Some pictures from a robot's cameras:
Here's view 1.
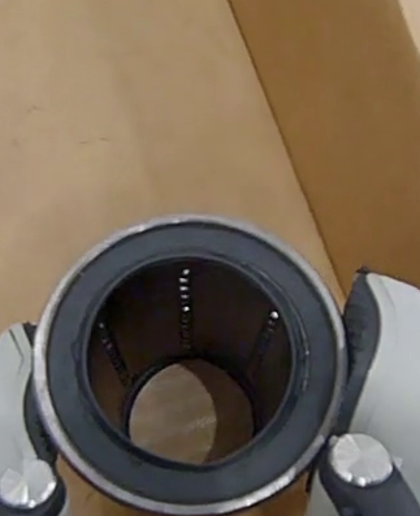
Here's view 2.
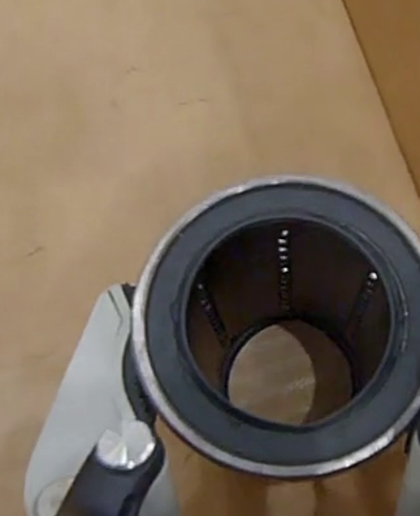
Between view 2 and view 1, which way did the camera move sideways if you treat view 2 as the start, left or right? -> right
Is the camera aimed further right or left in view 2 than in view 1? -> left
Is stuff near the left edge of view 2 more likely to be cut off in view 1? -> yes
